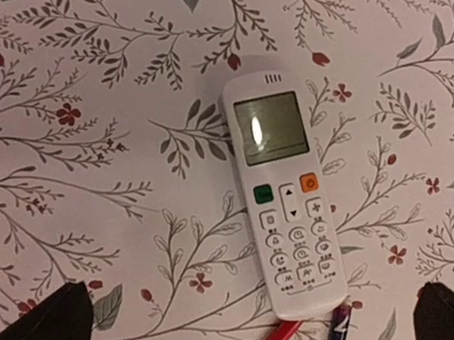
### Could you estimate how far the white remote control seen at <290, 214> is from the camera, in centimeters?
About 20.6cm

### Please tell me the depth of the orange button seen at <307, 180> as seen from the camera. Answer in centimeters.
About 21.1cm

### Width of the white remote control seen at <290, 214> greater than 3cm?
Yep

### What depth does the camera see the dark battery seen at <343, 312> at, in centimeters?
About 21.5cm

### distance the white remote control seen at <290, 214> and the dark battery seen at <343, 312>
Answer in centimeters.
About 7.8cm

